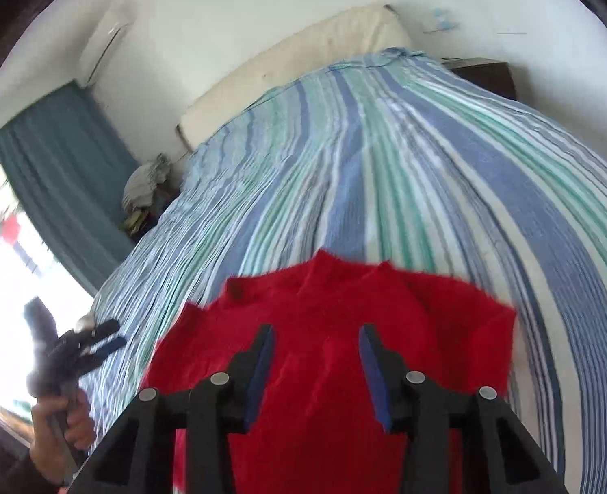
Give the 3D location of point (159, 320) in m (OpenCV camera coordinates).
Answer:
(-0.282, 0.136, 0.413)

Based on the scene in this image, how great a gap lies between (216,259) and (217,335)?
202 mm

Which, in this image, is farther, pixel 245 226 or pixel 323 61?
pixel 323 61

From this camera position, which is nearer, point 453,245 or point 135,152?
point 453,245

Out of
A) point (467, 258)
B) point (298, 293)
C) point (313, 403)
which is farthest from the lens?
point (298, 293)

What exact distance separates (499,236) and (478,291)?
6.0 cm

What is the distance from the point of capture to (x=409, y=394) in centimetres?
6.4

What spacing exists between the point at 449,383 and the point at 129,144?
2914mm

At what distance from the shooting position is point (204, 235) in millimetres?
603

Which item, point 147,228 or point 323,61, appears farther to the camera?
point 147,228

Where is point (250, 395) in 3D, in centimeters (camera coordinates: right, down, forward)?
(-1.8, 4.8, 6.9)

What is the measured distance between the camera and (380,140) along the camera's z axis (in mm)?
444

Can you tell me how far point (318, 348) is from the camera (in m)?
0.18

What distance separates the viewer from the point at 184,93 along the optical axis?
152.8cm

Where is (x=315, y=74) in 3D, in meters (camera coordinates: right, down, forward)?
(0.054, -0.911, 1.086)

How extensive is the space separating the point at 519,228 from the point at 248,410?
0.748ft

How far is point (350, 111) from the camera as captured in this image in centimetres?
78.1

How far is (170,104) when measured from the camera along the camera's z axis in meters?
1.61

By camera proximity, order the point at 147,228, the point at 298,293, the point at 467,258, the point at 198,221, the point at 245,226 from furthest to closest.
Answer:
the point at 147,228 → the point at 198,221 → the point at 245,226 → the point at 298,293 → the point at 467,258

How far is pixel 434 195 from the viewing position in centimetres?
24.3

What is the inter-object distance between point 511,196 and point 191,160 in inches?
76.96

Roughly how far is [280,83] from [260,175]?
82.4 centimetres

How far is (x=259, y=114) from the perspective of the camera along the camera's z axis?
1231 millimetres
